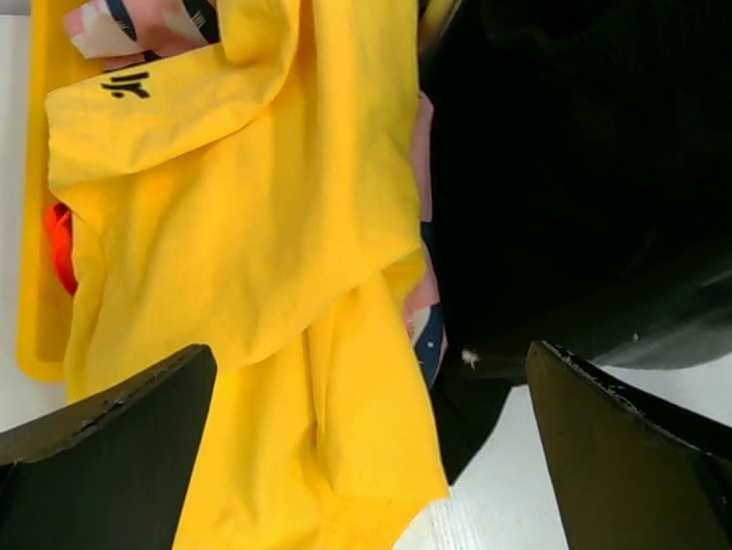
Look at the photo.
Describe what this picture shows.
A gripper's two dark fingers are open above a pile of cloth, with yellow fabric spilling over a yellow bin, a pink and navy patterned fabric partly under it, and black fabric to the right on a pale surface.
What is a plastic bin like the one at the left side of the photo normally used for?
Holding or storing things
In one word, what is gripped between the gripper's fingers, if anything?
Nothing
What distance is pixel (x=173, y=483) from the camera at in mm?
117
